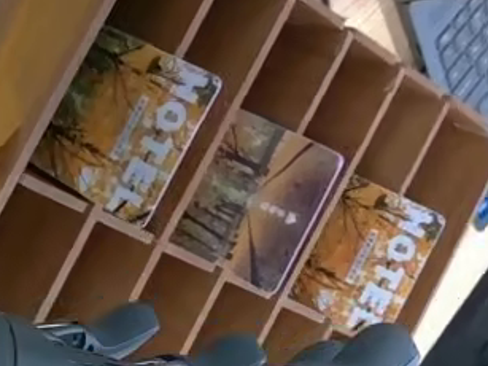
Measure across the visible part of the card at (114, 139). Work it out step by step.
Actual size ≈ 5.7 cm
Edge pixels: (84, 196), (163, 52)
Size in the image = √((163 - 84)² + (196 - 52)²) = 164 px
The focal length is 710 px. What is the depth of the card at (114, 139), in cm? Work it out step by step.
Depth = focal length × actual size / size in the image = 710 × 5.7 / 164 = 24.7 cm
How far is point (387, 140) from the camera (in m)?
0.291
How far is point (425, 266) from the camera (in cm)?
28.7
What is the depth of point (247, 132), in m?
0.272
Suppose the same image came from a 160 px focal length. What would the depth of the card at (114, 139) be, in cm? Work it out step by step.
Depth = focal length × actual size / size in the image = 160 × 5.7 / 164 = 5.6 cm
